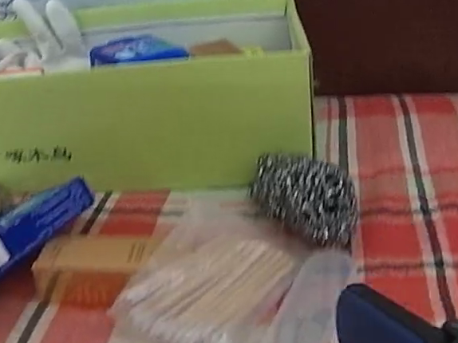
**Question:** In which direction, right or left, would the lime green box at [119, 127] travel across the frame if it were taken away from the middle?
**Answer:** left

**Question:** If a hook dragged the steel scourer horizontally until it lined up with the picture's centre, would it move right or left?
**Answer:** left

